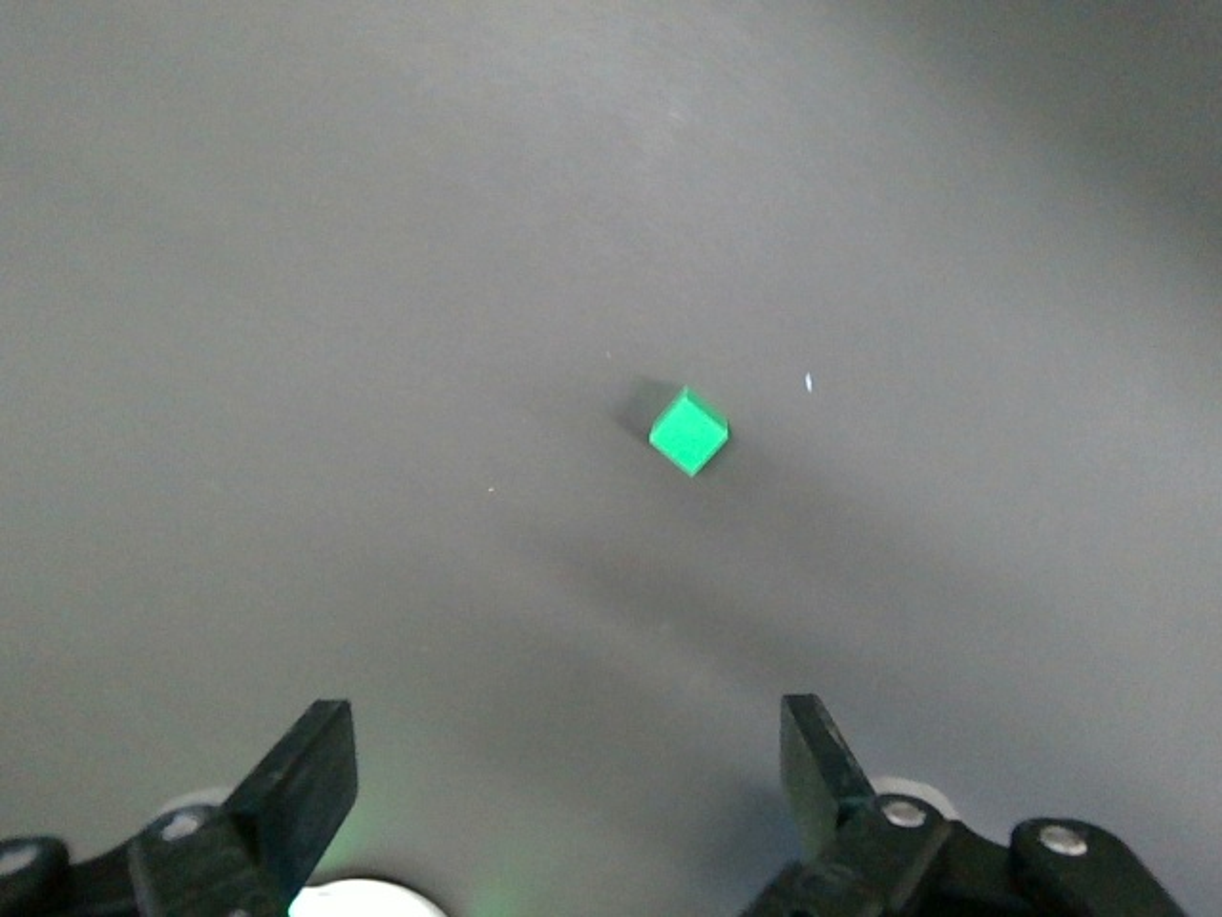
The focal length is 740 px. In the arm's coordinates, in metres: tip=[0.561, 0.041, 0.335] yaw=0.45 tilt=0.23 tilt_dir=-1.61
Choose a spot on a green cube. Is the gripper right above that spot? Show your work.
Green cube: pixel (690, 434)
Where the gripper would land: (656, 415)
Offset right in the image ≈ 0.022 m
Offset up in the image ≈ -0.009 m
Image right, in the arm's axes = (cos(yaw), sin(yaw)) = (cos(0.45), sin(0.45)) = (0.900, 0.435)
Image up, in the arm's axes = (-sin(yaw), cos(yaw)) = (-0.435, 0.900)
Move = offset right · image right + offset up · image up = 0.022 · (0.900, 0.435) + (-0.009) · (-0.435, 0.900) = (0.024, 0.001) m
Goal = tip + move = (0.561, 0.041) + (0.024, 0.001) = (0.585, 0.042) m
Distance to move = √(0.024² + 0.001²) = 0.024 m
Lined up (within 0.02 m)? 0.024 ≥ 0.02, so no
